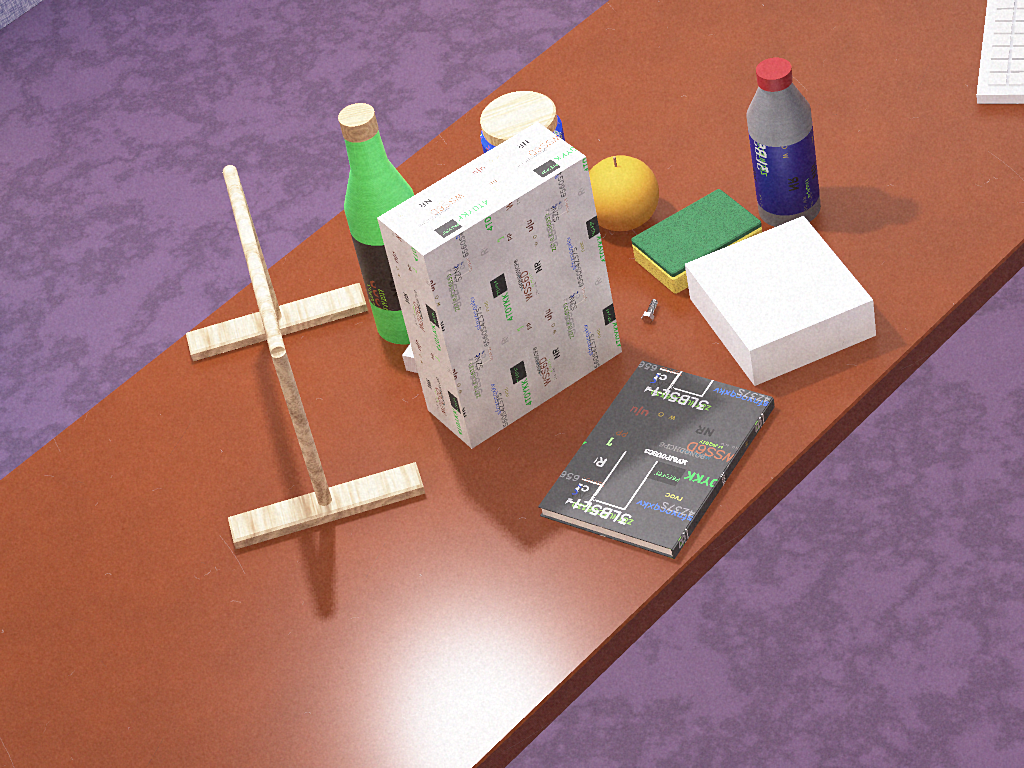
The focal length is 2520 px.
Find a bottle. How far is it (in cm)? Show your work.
Pixel: (782, 147)
Edges: (750, 145), (813, 137)
Size in the image = √((813 - 750)² + (145 - 137)²) = 64 px
Actual size ≈ 5.5 cm
Depth = focal length × actual size / size in the image = 2520 × 5.5 / 64 = 216.6 cm
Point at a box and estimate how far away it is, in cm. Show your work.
Pixel: (780, 300)
Edges: (712, 328), (849, 271)
Size in the image = √((849 - 712)² + (328 - 271)²) = 148 px
Actual size ≈ 12.3 cm
Depth = focal length × actual size / size in the image = 2520 × 12.3 / 148 = 209.4 cm
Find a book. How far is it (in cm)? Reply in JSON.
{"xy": [657, 458], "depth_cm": 202.7}
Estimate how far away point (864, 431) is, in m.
3.16
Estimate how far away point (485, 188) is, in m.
1.98
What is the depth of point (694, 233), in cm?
219.2
